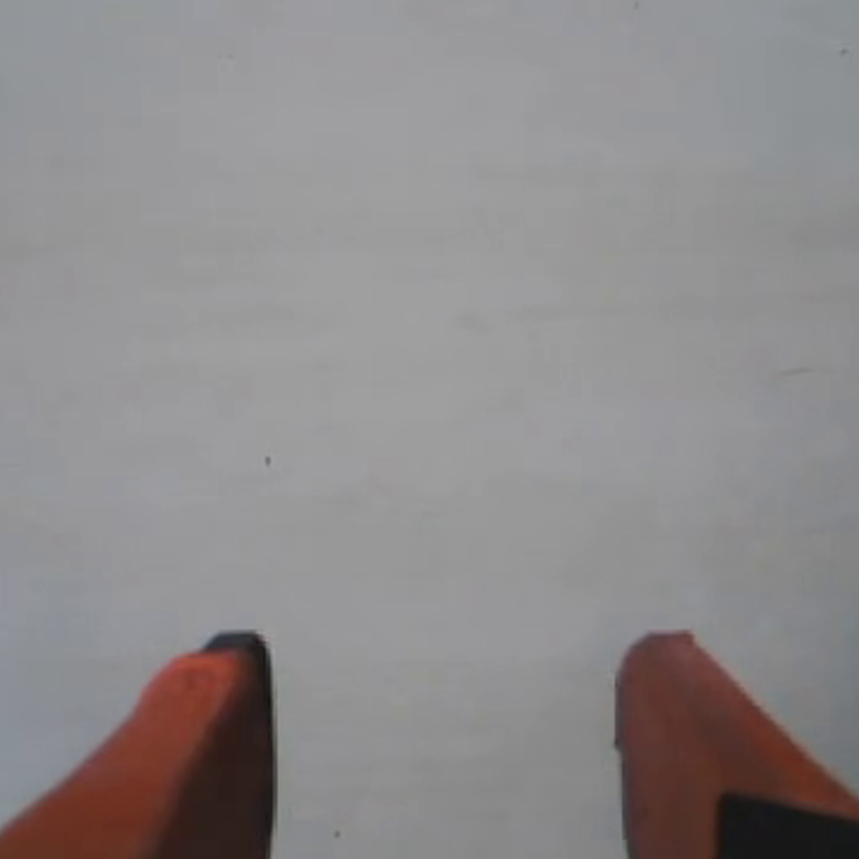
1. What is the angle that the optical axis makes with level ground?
~68 degrees
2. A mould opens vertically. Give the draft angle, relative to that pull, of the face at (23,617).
~90 degrees
